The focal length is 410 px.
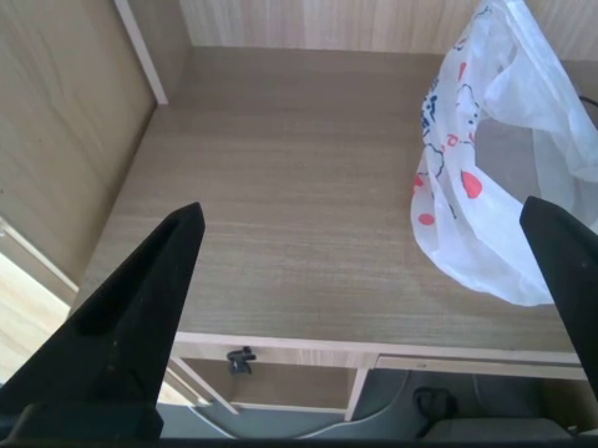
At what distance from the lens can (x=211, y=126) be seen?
54.6 centimetres

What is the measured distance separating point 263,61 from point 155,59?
163 mm

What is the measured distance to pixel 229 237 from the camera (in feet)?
1.46

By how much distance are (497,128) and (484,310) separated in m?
0.26

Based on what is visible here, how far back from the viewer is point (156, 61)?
1.740 feet

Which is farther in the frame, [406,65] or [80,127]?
[406,65]

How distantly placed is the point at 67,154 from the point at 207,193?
14.1 cm

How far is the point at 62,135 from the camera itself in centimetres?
41.4

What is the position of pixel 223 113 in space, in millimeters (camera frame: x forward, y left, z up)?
(559, 99, 145)

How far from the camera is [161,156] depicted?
1.694ft

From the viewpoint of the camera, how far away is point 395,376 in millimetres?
1002

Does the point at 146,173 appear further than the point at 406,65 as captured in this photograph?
No

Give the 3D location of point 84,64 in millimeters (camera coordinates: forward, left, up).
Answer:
(434, 217, 162)

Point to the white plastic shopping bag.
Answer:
(487, 162)

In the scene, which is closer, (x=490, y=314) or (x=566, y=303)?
(x=566, y=303)

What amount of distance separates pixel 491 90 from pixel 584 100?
0.513 feet

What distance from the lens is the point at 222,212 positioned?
465mm

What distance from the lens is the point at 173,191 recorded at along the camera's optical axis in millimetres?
484
